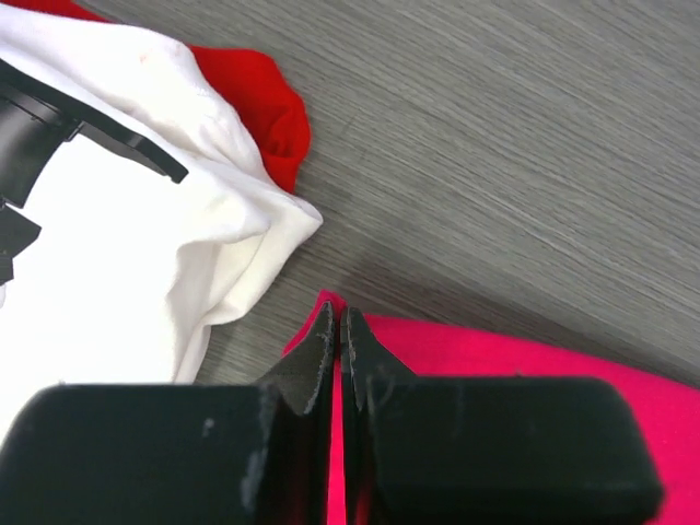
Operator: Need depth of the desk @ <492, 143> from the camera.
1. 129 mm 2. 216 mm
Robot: 2
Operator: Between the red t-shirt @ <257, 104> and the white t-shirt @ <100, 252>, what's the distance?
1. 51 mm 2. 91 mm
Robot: 2
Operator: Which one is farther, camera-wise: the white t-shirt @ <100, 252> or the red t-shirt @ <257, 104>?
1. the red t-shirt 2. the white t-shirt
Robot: 1
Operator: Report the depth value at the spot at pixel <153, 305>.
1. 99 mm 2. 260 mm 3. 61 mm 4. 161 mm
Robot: 4
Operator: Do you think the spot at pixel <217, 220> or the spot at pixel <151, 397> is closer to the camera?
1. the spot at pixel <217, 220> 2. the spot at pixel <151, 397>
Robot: 2
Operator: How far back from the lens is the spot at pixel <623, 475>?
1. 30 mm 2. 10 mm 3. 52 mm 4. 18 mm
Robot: 1
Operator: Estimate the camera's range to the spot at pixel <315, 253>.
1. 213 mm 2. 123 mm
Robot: 1
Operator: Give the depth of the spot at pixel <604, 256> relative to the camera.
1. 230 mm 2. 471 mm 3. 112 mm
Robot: 1
